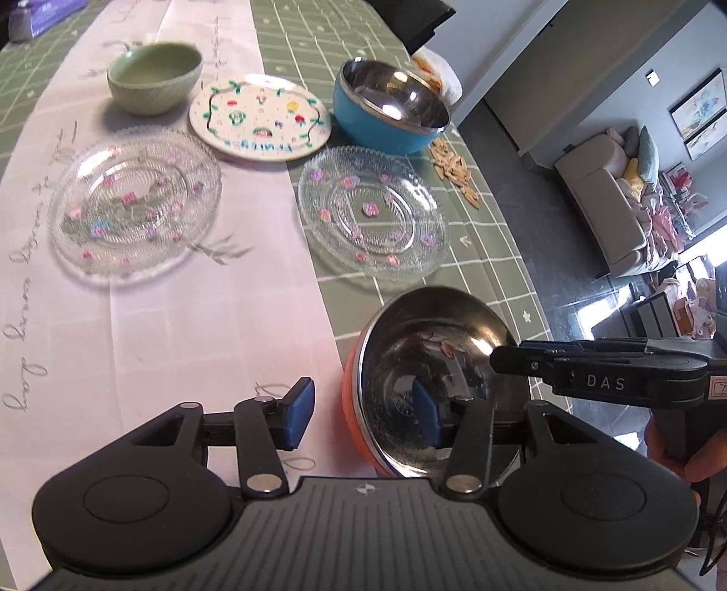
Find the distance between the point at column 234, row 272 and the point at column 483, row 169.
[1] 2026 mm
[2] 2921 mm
[1]
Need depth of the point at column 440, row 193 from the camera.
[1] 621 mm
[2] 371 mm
[2]
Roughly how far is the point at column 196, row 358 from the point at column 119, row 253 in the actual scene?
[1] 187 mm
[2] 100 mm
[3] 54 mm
[2]
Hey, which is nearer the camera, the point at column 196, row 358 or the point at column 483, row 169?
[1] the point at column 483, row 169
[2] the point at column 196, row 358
[2]
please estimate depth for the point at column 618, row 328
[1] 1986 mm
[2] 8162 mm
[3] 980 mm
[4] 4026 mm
[1]
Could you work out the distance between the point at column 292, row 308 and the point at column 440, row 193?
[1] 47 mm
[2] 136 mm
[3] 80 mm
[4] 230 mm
[4]
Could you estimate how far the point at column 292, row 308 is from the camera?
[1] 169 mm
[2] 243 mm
[2]
